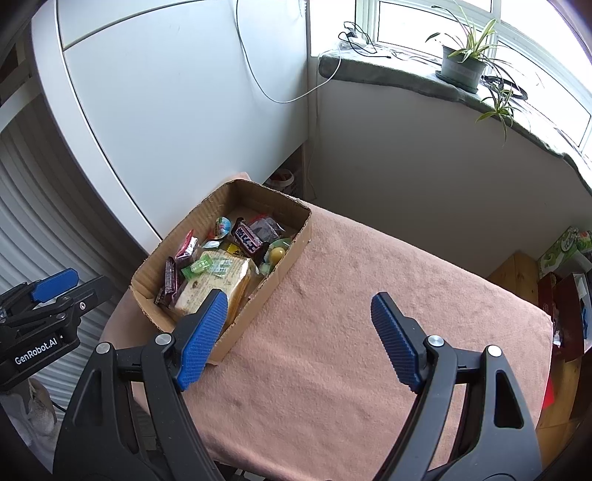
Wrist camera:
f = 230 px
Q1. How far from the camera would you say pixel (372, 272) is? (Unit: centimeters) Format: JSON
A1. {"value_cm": 33.3}

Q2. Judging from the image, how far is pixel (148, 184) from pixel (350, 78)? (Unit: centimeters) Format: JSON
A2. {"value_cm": 59.0}

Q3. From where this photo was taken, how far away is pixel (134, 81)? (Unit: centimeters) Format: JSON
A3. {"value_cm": 20.7}

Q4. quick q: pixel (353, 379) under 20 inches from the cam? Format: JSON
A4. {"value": true}

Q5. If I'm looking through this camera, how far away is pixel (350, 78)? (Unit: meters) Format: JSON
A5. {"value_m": 0.540}

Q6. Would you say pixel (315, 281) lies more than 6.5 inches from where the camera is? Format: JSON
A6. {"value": true}

